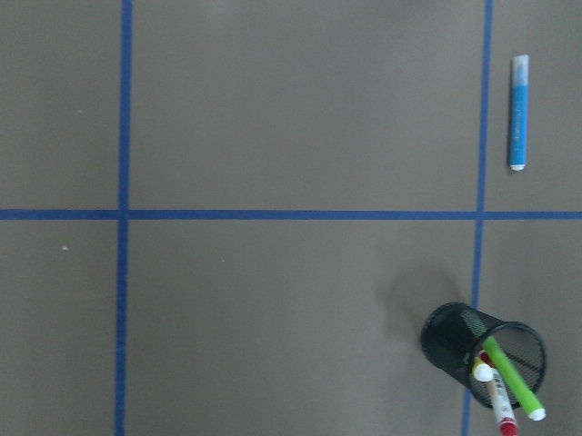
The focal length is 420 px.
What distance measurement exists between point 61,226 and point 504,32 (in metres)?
0.534

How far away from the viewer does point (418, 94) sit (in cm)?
47.9

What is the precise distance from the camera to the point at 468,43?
1.600ft

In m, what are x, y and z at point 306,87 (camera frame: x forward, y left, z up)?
(0.451, -0.016, 0.142)

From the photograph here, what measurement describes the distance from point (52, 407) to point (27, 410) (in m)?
0.022

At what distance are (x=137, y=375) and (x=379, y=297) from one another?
0.273 metres

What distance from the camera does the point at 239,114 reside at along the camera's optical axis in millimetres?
438

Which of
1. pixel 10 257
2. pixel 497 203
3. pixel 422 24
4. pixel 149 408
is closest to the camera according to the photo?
pixel 10 257

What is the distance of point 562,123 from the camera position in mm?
523

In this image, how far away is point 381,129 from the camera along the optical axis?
0.473 meters

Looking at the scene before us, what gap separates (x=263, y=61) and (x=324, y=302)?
0.877 feet

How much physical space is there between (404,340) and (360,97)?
28.4 cm

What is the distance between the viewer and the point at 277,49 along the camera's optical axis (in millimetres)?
442

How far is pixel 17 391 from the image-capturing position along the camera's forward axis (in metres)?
0.408

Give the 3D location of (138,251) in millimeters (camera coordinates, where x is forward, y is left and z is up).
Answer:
(425, 153, -32)

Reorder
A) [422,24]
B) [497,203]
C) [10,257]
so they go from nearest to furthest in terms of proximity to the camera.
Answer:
[10,257] → [422,24] → [497,203]

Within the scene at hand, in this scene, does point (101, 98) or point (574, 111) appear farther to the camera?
point (574, 111)

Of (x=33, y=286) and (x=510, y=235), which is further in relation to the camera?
(x=510, y=235)

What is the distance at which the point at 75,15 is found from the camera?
1.310 feet

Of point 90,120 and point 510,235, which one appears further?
point 510,235

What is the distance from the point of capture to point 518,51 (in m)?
0.503

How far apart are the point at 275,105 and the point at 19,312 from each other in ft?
1.066

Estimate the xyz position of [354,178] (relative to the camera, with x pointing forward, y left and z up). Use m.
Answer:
(0.470, -0.070, 0.046)
